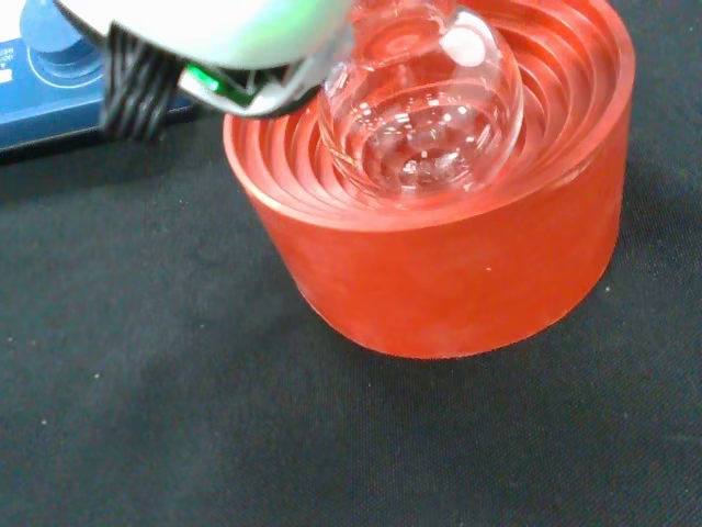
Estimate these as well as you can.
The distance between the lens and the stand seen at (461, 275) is 13.9 cm.
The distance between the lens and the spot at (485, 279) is 14.2 cm.
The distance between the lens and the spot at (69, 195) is 24.1 cm.
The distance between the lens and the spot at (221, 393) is 17.4 cm.
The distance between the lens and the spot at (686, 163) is 18.6 cm.
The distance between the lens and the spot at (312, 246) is 14.4 cm.
